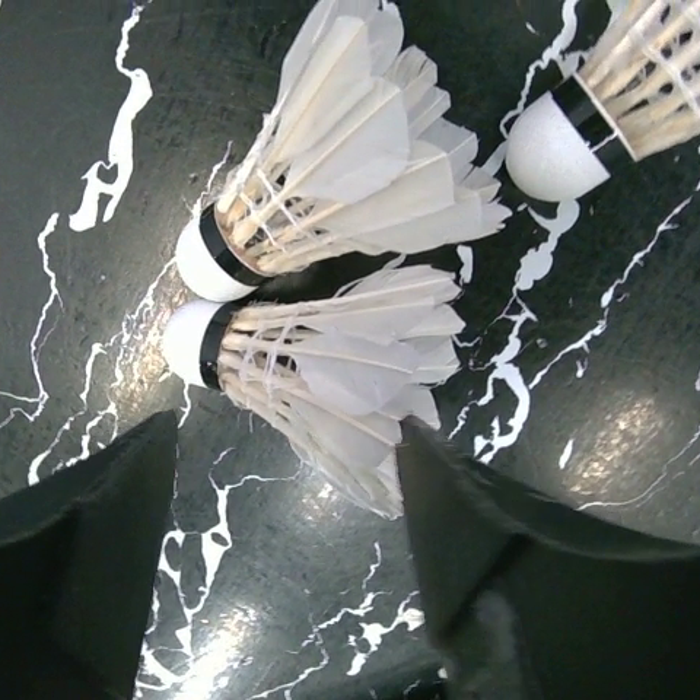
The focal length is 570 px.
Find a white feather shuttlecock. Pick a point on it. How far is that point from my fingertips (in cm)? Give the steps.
Where the fingertips would meet: pixel (285, 429), depth: about 14.9 cm
White feather shuttlecock: pixel (667, 76), depth: about 12.2 cm
Forward = object depth - fingertip depth = 12.2 - 14.9 = -2.7 cm
Right of the fingertips: about 8.3 cm
Down from the fingertips: about -8.0 cm
Distance = sqrt(forward^2 + right^2 + down^2) = sqrt((-2.7)^2 + 8.3^2 + (-8.0)^2) = 11.8 cm
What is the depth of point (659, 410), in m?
0.173
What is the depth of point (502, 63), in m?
0.153
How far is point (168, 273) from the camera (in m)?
0.182
